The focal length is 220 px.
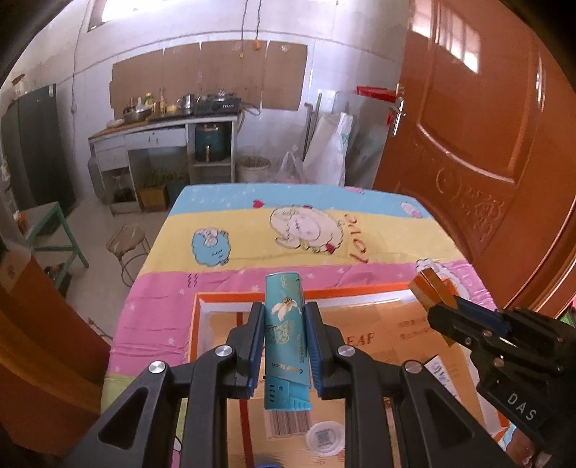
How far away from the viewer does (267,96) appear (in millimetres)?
1548

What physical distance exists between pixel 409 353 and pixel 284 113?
1.957 meters

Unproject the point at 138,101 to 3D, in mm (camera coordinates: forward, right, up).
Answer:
(1274, -1304, 1323)

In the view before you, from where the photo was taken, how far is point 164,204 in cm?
155.7

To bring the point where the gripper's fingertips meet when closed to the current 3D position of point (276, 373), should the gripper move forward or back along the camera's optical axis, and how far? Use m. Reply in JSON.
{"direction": "back", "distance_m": 0.037}

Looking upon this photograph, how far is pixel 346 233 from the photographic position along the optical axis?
12.89 inches

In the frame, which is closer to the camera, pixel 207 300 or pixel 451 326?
pixel 451 326

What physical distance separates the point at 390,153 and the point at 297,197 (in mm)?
739

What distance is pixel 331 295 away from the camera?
8.21 inches

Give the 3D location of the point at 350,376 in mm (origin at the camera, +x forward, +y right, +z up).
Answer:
(68, 23, -45)

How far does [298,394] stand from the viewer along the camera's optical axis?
0.087 meters

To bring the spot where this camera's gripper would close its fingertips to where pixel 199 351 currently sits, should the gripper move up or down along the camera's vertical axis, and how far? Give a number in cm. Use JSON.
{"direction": "down", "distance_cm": 4.9}

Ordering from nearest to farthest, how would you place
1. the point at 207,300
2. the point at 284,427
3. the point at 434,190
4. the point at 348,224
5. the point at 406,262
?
1. the point at 284,427
2. the point at 207,300
3. the point at 406,262
4. the point at 348,224
5. the point at 434,190

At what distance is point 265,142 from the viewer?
178.6 centimetres

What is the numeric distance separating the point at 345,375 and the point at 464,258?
1.354 feet

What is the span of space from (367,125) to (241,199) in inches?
58.48

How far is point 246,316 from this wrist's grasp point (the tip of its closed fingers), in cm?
9.0

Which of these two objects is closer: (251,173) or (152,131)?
(152,131)

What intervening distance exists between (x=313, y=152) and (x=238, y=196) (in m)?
1.216

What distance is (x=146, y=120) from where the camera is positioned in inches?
44.04

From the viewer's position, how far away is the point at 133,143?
1161 mm

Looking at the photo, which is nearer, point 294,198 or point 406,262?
point 406,262

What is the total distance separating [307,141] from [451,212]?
1.508 metres

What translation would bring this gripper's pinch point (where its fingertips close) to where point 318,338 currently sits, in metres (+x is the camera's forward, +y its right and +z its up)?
(-0.042, 0.014, -0.002)

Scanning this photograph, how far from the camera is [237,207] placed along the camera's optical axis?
13.89 inches

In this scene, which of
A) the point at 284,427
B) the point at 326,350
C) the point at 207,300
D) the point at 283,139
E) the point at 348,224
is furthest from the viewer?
the point at 283,139

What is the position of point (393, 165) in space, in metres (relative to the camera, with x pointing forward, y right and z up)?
(0.852, 0.479, 0.384)
